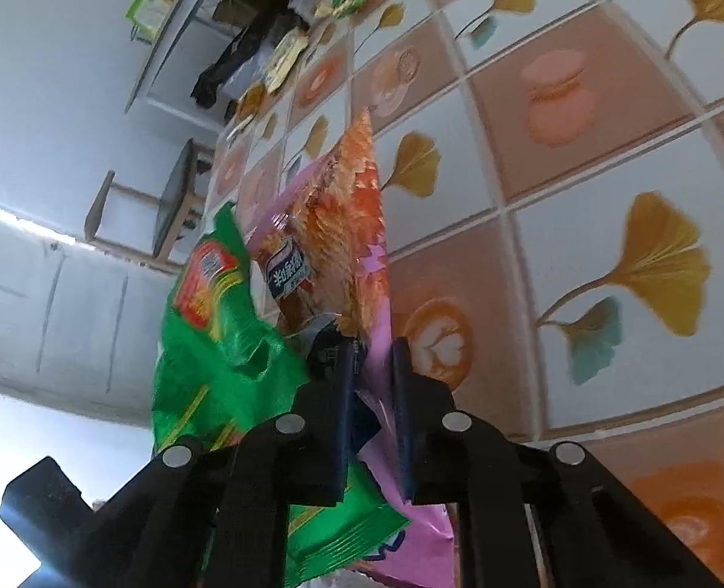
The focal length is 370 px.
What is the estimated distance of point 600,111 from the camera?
0.12m

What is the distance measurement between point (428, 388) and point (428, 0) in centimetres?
30.5

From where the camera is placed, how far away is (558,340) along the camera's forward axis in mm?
119

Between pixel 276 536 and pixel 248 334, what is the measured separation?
4.94 inches

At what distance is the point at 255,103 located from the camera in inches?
18.65

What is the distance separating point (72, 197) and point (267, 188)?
65.99 inches

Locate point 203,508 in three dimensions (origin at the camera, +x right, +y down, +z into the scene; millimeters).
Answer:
(-34, 47, 65)

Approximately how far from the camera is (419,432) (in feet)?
0.26

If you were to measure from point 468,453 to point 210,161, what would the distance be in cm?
153.9

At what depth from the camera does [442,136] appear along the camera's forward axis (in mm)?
187

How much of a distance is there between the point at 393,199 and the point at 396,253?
0.04 meters

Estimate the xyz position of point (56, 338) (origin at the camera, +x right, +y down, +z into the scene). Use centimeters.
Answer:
(-149.1, 25.5, 135.7)

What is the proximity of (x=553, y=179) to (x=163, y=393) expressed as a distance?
248 mm

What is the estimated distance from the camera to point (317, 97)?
328mm

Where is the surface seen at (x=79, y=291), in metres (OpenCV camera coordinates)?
(-1.434, 0.020, 1.487)

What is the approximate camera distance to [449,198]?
6.87 inches

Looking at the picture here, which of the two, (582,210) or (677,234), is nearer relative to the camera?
(677,234)

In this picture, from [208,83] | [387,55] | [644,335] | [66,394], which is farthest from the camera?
[66,394]

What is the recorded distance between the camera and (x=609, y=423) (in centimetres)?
9.7

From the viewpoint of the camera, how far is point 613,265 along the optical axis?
10.8 cm

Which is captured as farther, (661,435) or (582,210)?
(582,210)

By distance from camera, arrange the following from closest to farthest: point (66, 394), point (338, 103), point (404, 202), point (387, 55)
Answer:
point (404, 202) → point (387, 55) → point (338, 103) → point (66, 394)

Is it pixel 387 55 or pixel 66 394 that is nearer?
pixel 387 55
